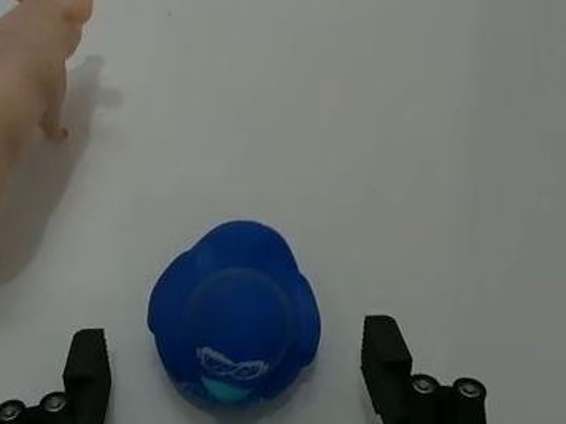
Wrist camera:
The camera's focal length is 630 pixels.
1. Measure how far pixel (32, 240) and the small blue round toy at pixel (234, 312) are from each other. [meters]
0.081
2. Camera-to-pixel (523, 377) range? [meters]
0.208
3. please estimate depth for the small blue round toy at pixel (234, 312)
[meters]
0.151
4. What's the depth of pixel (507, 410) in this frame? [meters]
0.201
